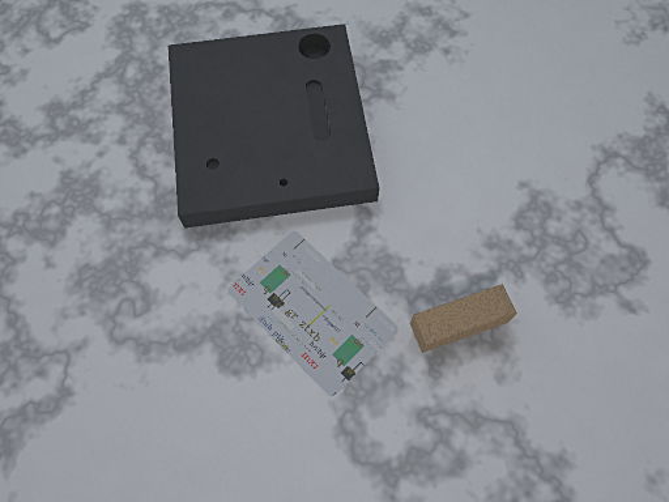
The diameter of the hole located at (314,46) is 21 mm.
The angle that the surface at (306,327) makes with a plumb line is 90°.
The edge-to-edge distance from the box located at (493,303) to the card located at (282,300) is 7 mm.
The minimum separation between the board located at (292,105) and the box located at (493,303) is 78 mm.
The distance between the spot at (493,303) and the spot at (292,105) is 171 mm.
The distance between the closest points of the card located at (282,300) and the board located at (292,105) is 12 mm.
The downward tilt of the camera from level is 67°.
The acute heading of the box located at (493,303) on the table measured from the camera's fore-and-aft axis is 71°.
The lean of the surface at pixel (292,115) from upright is 90°.
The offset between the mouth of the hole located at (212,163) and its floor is 4 mm.
